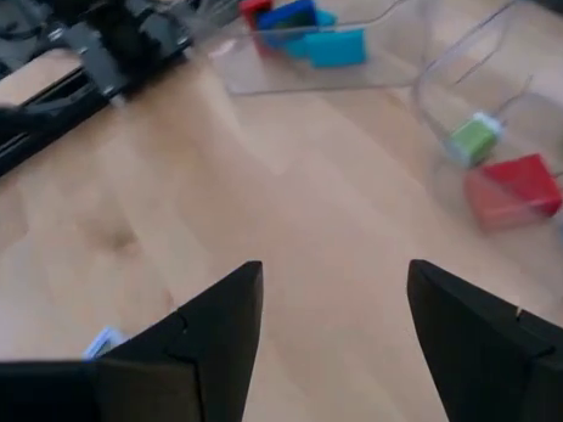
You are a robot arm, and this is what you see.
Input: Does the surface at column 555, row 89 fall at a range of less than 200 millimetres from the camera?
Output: No.
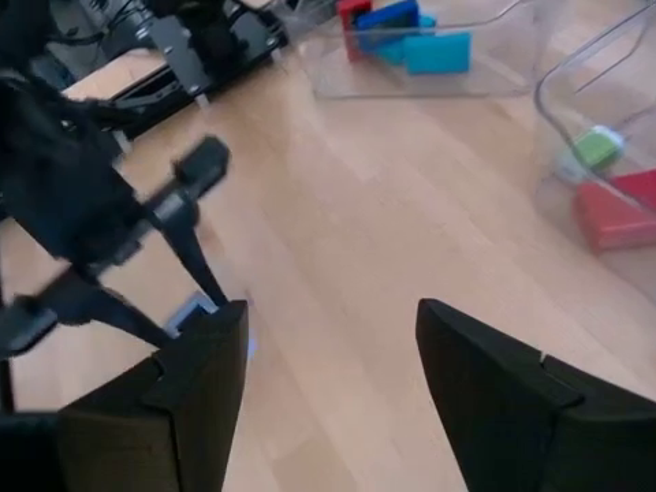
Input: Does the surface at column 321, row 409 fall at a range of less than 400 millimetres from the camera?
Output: Yes.
